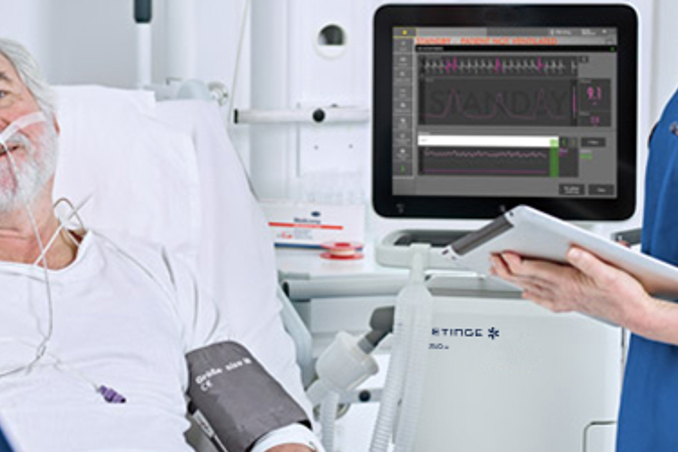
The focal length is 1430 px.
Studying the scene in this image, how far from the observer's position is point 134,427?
5.91ft

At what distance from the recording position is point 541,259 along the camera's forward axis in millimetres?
1603

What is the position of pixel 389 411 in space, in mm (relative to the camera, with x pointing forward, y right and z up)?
(2007, 69, -258)

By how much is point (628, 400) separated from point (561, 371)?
443mm

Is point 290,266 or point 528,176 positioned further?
point 290,266

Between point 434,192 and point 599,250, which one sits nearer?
point 599,250

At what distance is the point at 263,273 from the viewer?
2.27 metres

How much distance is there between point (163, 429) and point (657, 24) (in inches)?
72.3

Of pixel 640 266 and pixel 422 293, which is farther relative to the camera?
pixel 422 293

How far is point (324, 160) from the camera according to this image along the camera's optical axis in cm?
263

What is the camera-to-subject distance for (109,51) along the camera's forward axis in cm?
281

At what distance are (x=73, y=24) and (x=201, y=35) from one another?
25 cm

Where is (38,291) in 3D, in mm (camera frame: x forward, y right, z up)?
(1951, -414, -91)

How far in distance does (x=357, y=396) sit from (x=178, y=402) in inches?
17.4

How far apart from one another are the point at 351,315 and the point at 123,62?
744 millimetres

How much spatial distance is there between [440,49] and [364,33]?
59 cm

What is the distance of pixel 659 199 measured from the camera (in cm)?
159

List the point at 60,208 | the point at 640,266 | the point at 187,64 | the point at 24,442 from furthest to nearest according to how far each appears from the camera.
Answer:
the point at 187,64, the point at 60,208, the point at 24,442, the point at 640,266

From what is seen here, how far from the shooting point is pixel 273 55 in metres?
2.58

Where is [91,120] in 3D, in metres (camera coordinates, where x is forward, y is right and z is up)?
(2.32, -0.41, 0.17)

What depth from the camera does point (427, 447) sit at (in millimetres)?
2123

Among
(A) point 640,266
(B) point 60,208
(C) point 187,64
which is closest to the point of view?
(A) point 640,266

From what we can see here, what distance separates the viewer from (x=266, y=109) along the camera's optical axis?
2.59 metres
